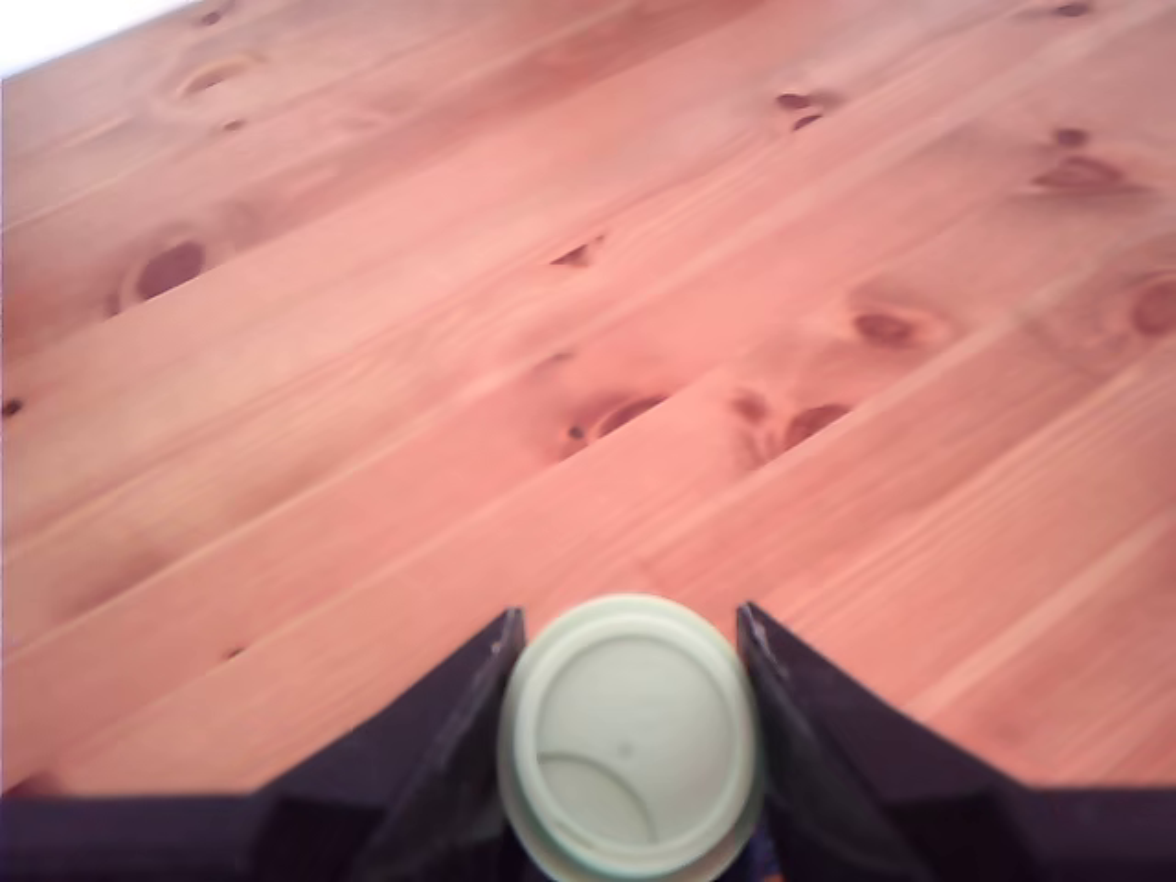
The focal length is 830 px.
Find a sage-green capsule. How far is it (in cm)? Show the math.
Pixel: (629, 734)
Edges: (498, 737), (757, 737)
Apparent span = 757 − 498 = 259 px
True span ≈ 3.3 cm
Depth = focal length × true span ÷ apparent span = 830 × 3.3 ÷ 259 = 10.6 cm
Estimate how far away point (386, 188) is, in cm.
41.8
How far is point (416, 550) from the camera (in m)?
0.307
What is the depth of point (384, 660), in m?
0.285
